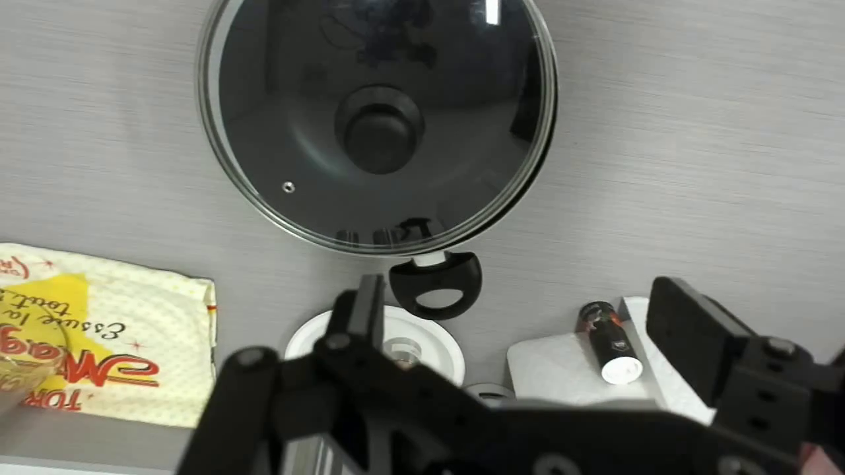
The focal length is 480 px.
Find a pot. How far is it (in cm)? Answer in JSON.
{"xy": [468, 281], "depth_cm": 41.1}
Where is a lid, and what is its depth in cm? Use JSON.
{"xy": [296, 131], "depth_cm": 43.6}
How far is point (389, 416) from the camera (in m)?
0.091
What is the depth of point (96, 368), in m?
0.624
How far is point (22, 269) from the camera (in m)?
0.545
